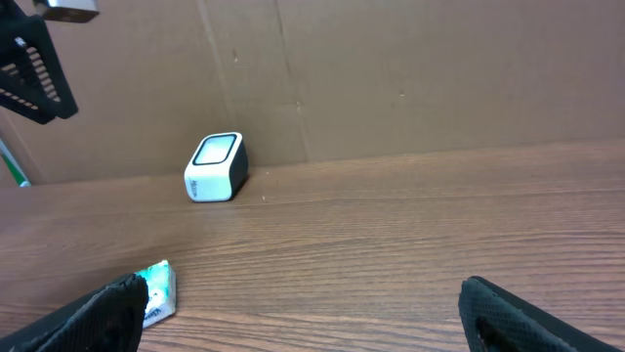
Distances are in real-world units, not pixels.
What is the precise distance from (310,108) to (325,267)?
33.6 cm

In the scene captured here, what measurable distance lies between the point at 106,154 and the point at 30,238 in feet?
0.88

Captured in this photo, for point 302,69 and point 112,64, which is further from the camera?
point 112,64

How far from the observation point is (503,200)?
1.383 feet

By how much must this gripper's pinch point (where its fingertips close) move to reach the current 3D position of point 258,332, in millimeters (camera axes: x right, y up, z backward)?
(-49, -117, -208)

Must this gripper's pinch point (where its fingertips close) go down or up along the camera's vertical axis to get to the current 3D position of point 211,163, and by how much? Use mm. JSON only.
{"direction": "up", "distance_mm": 54}

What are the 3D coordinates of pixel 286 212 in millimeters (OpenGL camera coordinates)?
(-36, -59, -493)

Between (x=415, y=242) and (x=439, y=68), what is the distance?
1.023 ft

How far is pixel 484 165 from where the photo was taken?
0.51 meters

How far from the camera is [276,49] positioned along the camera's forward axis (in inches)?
22.47

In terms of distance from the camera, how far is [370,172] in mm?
564

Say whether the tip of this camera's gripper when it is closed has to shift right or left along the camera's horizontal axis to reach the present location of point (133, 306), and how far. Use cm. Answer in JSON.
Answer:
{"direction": "left", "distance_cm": 4.8}

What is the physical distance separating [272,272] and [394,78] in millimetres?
384

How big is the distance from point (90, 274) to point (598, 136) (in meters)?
0.82

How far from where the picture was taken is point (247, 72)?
603mm

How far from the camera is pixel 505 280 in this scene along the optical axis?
308 mm

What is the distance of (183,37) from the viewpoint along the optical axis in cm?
59.8

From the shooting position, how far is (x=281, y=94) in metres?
0.61

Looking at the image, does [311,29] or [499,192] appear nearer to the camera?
[499,192]

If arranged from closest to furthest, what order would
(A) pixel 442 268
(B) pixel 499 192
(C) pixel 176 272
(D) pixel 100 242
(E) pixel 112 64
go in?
(A) pixel 442 268, (C) pixel 176 272, (B) pixel 499 192, (D) pixel 100 242, (E) pixel 112 64

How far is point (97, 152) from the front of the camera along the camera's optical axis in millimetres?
782

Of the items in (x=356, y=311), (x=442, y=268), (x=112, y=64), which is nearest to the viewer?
(x=356, y=311)

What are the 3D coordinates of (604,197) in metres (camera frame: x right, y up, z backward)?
(0.369, -0.028, -0.394)

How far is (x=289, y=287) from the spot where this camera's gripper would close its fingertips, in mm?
271

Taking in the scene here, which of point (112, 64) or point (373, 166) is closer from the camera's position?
point (373, 166)

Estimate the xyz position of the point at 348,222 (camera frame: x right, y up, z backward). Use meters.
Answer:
(0.053, -0.066, -0.440)

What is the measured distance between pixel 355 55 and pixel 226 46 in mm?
241
